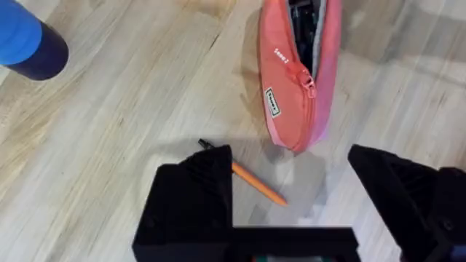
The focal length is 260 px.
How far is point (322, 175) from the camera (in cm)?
37.0
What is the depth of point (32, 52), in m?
0.32
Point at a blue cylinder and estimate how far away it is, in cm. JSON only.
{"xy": [33, 46], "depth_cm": 31.8}
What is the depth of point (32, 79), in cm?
37.3
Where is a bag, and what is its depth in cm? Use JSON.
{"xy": [300, 32], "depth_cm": 34.6}
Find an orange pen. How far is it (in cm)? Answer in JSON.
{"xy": [242, 172], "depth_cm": 35.8}
